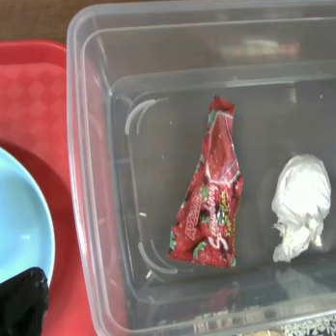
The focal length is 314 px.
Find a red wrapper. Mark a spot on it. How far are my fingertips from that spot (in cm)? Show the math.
Where the fingertips would meet: at (197, 283), depth ≈ 9.5 cm
Red wrapper: at (211, 189), depth ≈ 25.3 cm
Ahead = object depth − fingertip depth = 25.3 − 9.5 = 15.8 cm
Right of the fingertips ≈ 1.1 cm
Down from the fingertips ≈ -1.8 cm
Total distance = √(ahead² + right² + down²) = √(15.8² + 1.1² + (-1.8)²) = 15.9 cm
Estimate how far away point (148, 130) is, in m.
0.27
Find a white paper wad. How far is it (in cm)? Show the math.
Pixel: (302, 205)
Opposite edges: (301, 154), (301, 253)
Size in pixels = 253 − 154 = 99 px
True size ≈ 7.8 cm
Distance from the camera = focal length × true size / size in pixels = 314 × 7.8 / 99 = 24.7 cm
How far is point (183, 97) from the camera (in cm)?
27.6
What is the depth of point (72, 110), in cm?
16.5
